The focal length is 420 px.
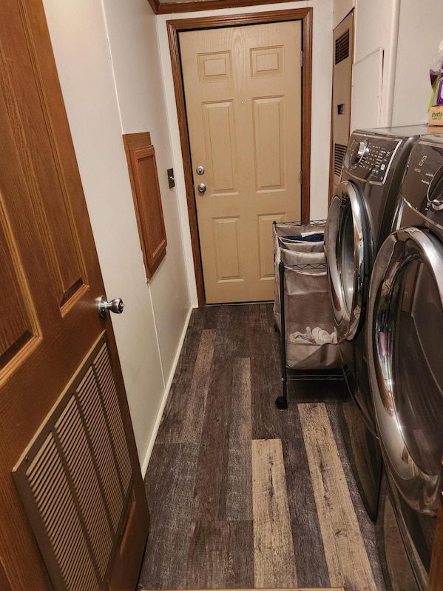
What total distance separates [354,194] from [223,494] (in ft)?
3.97

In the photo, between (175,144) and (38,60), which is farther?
(175,144)

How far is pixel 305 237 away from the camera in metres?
2.15

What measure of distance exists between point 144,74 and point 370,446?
207 centimetres

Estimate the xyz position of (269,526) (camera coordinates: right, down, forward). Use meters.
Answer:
(0.17, 0.83, 1.48)

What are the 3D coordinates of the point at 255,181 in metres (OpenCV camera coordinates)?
(0.24, -0.81, 2.97)

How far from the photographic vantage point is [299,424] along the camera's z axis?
6.41ft

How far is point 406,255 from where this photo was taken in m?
0.84

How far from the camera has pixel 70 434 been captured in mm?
904

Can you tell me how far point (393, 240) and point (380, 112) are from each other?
3.57 ft

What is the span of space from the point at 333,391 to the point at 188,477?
88cm

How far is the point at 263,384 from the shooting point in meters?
2.28

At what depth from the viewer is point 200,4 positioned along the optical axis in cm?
257

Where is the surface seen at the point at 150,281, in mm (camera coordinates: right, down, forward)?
(-353, -71, 2065)

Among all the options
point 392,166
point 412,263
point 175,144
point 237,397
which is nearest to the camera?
point 412,263

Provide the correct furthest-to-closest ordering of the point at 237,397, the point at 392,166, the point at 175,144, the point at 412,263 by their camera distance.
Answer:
the point at 175,144, the point at 237,397, the point at 392,166, the point at 412,263

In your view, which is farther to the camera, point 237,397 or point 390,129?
point 237,397

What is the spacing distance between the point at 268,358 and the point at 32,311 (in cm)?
187

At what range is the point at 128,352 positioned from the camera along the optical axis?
167 cm

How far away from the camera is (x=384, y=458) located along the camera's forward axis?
0.96m

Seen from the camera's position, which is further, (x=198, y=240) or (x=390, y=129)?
(x=198, y=240)

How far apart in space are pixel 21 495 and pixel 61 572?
0.22 meters

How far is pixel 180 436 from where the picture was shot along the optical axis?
6.40 feet
